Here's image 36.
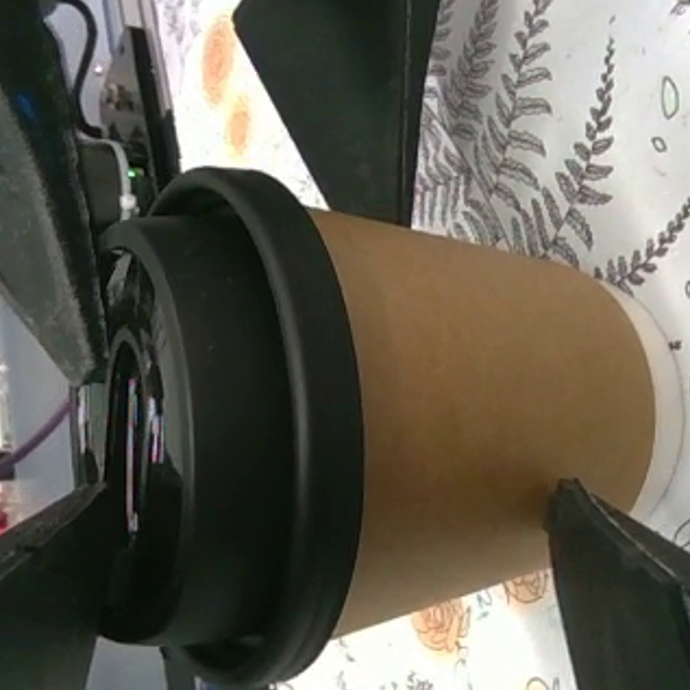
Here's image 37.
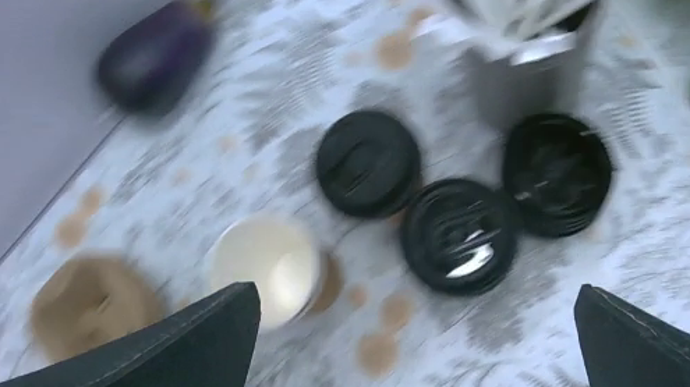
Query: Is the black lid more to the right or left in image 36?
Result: left
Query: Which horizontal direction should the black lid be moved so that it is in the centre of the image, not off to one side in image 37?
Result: left
